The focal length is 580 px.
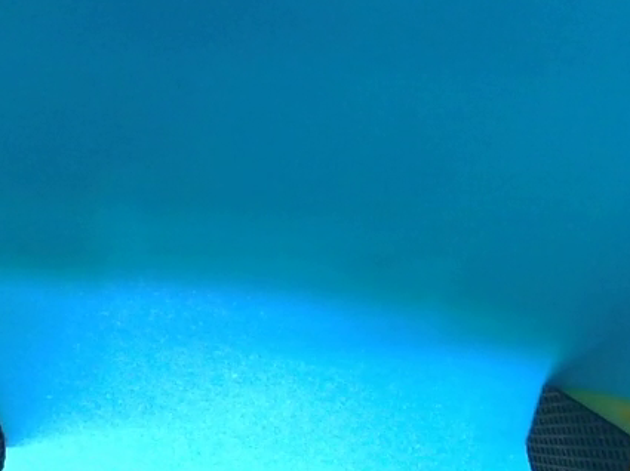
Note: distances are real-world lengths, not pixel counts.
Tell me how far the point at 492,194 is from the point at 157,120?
0.04 m

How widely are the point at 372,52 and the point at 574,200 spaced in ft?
0.11

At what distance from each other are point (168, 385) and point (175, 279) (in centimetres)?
2.0

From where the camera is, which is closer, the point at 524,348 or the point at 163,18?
the point at 163,18

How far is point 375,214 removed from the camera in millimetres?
73

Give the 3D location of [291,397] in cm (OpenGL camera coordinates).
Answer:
(-0.4, -2.5, -9.0)

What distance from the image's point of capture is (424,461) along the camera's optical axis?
100mm

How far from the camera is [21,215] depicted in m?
0.07

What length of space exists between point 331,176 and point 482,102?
0.02 meters

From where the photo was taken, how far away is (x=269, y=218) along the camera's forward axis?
0.237 ft

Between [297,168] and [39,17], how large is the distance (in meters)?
0.03

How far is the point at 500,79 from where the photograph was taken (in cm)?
6.5

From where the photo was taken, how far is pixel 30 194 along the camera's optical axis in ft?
0.22

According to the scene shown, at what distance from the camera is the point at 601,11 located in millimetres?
63

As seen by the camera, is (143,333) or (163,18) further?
(143,333)

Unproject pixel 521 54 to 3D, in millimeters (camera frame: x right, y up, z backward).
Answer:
(22, 20, -64)

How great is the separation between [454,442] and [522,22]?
0.07m

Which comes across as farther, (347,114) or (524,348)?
(524,348)

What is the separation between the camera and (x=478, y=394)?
0.09 meters

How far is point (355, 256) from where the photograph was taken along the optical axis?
0.08 metres

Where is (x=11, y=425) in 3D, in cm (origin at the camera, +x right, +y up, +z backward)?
(-4.8, -3.0, -8.9)
